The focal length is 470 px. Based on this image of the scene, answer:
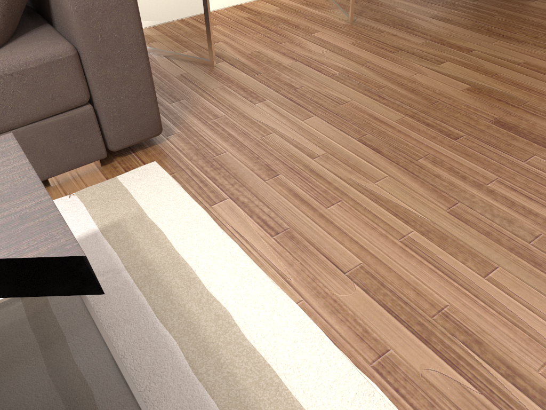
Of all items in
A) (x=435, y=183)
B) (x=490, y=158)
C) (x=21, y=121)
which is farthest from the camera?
(x=490, y=158)

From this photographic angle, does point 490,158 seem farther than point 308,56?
No

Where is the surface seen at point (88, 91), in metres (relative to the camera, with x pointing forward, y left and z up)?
(1.84, 0.72, 0.44)

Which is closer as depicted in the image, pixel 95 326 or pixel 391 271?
pixel 95 326

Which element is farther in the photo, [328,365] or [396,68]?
[396,68]

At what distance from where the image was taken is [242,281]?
1.53m

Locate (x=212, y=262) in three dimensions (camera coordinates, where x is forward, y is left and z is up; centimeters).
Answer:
(160, 20, -20)

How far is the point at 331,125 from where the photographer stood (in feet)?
7.48

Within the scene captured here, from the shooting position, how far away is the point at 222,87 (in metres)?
2.62

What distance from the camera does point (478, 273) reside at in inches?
60.7

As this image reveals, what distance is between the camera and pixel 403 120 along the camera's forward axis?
2301 mm

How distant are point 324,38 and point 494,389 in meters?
2.49

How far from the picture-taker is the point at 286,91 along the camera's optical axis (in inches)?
101

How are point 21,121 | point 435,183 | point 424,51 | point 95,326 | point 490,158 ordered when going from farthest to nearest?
point 424,51, point 490,158, point 435,183, point 21,121, point 95,326

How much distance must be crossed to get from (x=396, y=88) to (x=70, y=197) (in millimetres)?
1727

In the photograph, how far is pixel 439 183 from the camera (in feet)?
6.27

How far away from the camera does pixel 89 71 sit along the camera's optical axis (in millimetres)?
1800

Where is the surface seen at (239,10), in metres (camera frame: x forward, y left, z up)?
(3.61, 0.25, 1.48)

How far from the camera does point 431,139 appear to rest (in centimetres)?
216

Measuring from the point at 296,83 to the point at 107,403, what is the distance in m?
2.05

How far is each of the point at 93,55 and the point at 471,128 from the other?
1.69m

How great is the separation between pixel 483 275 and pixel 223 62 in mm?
1995

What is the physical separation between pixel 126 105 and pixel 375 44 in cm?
177
